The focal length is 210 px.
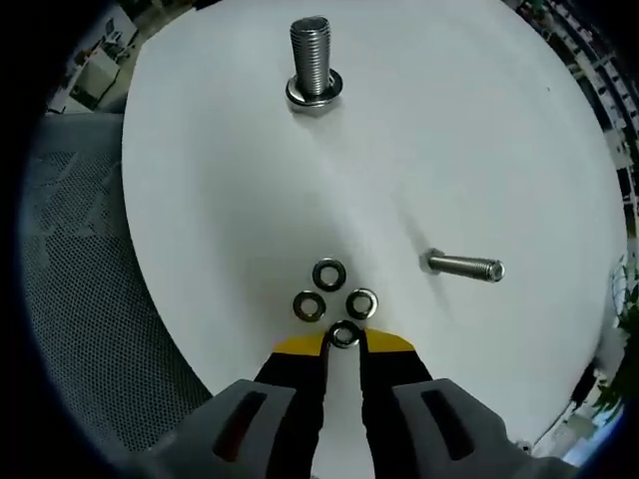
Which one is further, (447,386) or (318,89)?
(318,89)

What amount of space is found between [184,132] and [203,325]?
15.0 centimetres

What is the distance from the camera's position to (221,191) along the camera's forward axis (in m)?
0.122

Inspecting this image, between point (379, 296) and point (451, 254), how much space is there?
0.184 ft

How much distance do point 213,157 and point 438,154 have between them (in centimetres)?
15.8

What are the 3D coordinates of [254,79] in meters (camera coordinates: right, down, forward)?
(-0.065, -0.128, 0.124)

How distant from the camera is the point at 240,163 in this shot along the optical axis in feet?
0.403

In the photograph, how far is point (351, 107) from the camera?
4.96 inches

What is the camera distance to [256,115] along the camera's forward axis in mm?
124

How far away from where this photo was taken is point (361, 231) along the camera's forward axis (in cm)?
12.4

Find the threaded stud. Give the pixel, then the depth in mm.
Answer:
[312,59], 79 mm

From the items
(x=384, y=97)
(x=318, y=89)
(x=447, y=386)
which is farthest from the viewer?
(x=384, y=97)

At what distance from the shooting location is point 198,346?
0.387 feet

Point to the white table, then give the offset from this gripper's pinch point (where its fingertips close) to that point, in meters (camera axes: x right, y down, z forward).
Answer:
[479, 130], offset (0.110, -0.147, 0.002)

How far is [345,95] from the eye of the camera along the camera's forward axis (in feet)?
0.413

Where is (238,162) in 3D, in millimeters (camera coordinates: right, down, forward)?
(-64, -51, 123)

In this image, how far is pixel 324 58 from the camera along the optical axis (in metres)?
0.081

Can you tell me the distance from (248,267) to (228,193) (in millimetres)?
50
